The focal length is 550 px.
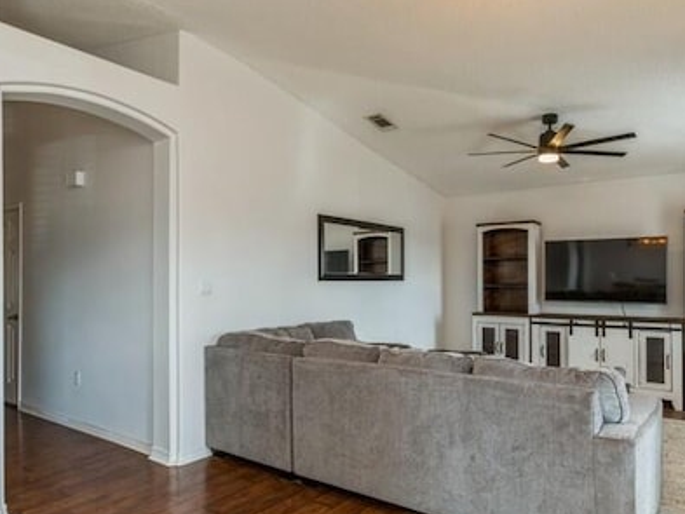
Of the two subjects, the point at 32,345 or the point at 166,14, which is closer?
the point at 166,14

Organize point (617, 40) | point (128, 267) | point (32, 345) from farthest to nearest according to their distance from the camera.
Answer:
point (32, 345) → point (128, 267) → point (617, 40)

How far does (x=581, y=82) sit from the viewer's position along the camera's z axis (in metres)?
3.87

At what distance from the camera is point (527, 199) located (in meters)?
6.73

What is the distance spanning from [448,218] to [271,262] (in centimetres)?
339

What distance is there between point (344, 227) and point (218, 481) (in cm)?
277

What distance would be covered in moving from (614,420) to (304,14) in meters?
2.89

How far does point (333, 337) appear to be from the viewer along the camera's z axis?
4915mm

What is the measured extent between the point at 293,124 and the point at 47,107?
2.17 meters

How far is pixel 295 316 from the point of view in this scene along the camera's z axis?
4923mm

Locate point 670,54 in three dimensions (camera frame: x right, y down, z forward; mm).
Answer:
(2008, -1236, 3311)

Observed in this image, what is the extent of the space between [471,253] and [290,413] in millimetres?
4300

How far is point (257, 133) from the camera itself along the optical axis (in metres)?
4.62

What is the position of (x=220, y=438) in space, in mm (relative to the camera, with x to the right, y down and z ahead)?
(-872, 1304, 3949)

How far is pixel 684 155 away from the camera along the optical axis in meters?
5.20

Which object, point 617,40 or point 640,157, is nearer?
point 617,40

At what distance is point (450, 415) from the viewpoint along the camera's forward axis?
2.79 meters

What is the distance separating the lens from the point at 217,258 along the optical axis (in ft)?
13.8

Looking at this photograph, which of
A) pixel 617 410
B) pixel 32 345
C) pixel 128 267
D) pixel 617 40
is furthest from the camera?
pixel 32 345

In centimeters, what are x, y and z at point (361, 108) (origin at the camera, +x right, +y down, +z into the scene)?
(18, -134, 500)

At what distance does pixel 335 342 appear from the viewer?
136 inches

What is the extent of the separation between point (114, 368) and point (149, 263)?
951 mm

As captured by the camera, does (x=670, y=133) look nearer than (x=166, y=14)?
No
